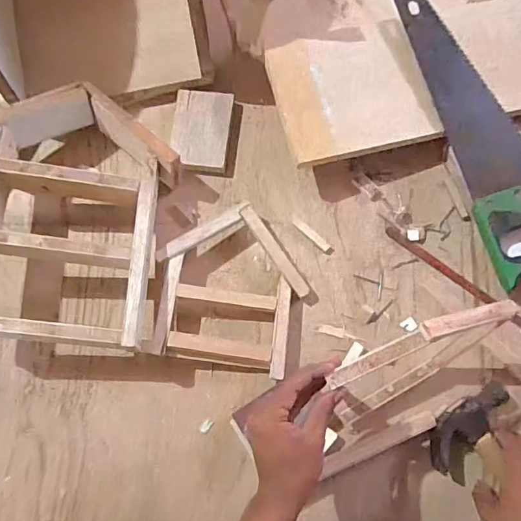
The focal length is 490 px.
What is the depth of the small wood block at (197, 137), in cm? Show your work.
Opposite edges: (205, 91), (195, 171)
Real span ≈ 11.5 cm
Apparent span = √((205 - 195)² + (171 - 91)²) = 81 px
Depth = focal length · real span / apparent span = 490 · 11.5 / 81 = 69.6 cm
